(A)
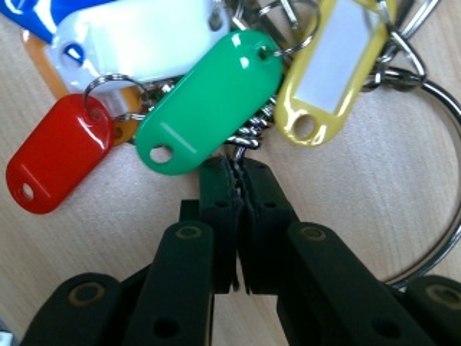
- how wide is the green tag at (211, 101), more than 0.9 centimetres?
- Yep
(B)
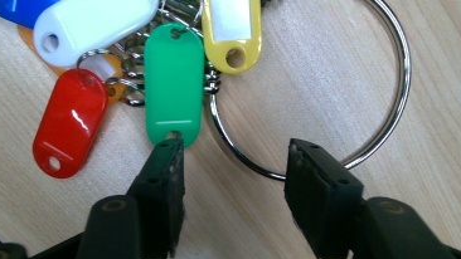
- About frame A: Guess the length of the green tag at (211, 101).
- 5.1 centimetres
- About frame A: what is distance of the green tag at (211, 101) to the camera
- 9.0 centimetres
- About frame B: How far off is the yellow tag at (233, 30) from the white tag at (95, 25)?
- 4.9 centimetres
